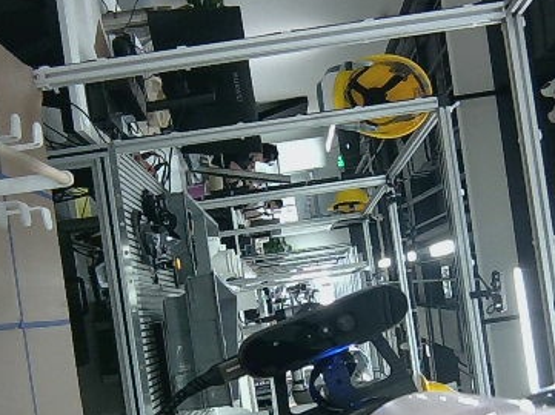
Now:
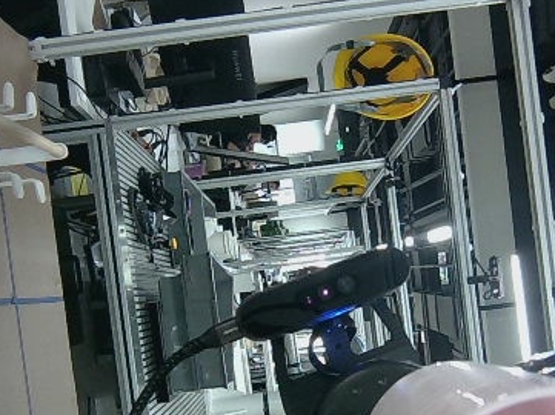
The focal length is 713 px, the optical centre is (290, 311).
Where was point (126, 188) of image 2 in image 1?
[130, 210]
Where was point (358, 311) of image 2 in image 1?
moved
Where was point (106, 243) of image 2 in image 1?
[111, 265]
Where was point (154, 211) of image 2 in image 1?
[158, 232]
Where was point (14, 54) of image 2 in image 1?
[19, 83]
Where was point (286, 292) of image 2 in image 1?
moved
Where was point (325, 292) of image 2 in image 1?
moved
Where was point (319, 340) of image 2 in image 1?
moved
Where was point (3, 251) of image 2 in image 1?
[11, 276]
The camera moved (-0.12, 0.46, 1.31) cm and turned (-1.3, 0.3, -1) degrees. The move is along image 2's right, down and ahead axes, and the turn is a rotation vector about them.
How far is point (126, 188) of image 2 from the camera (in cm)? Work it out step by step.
Match in image 1: (130, 210)
Lens distortion: small
Without the rotation = (130, 210) rotated by (1.3, -0.3, 1) degrees = (127, 190)
Disparity in y = 190 - 188 = 2 px, too small to triangulate
Estimated depth ≈ 205.9 cm
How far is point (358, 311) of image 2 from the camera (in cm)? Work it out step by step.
Match in image 1: it moved, so can't triangulate
Estimated depth ≈ 35.4 cm
